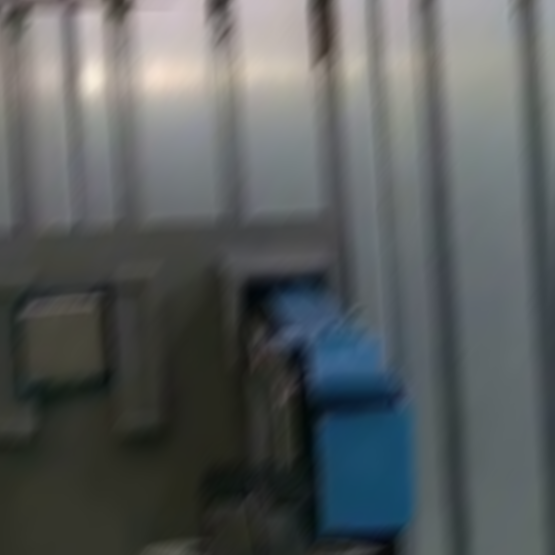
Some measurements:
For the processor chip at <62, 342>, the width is 3.1 cm.
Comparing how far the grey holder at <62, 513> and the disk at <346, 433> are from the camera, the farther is the grey holder.
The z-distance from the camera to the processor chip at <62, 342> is 33.2 cm.
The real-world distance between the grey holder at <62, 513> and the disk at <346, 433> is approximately 18.3 cm.
